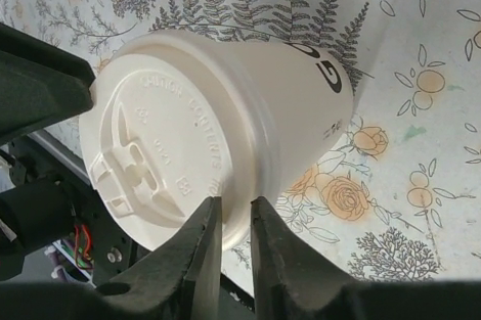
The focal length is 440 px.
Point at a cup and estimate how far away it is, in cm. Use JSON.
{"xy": [211, 122], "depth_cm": 14.3}
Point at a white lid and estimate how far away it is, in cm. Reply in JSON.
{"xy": [154, 143], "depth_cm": 16.5}
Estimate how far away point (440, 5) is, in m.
0.20
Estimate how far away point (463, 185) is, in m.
0.22
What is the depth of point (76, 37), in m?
0.37
